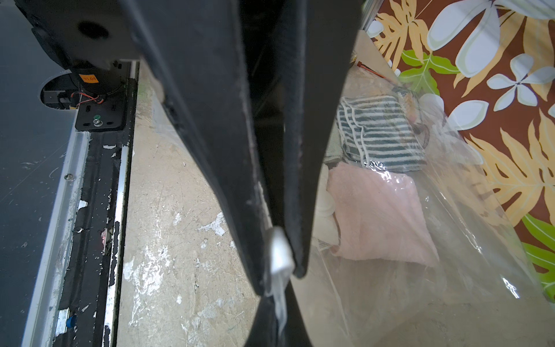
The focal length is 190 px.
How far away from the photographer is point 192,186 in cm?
34.0

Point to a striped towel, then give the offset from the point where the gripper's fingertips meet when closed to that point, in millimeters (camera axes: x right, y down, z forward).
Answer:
(378, 135), offset (221, -127, 327)

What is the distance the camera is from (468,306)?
1.095ft

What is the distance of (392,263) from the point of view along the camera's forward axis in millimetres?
342

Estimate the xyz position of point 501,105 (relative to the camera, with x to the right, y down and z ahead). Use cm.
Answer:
(48.8, -13.7, 42.1)

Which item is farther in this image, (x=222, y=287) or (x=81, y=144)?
(x=81, y=144)

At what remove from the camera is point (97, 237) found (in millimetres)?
281

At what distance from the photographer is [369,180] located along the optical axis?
0.374 m

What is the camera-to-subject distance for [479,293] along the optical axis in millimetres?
347

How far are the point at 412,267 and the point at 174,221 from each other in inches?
16.34

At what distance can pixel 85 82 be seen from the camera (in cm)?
34.2

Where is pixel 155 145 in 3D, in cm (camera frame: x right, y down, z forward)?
(-22.4, -4.8, 36.2)

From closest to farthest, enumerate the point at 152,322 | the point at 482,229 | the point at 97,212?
the point at 152,322
the point at 97,212
the point at 482,229

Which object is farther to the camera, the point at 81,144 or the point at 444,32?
the point at 444,32

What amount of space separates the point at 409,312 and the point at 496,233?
0.949ft

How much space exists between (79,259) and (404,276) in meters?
0.499

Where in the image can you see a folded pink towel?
[381, 213]

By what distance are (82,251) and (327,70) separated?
38.0cm

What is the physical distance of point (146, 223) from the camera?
30.1 centimetres
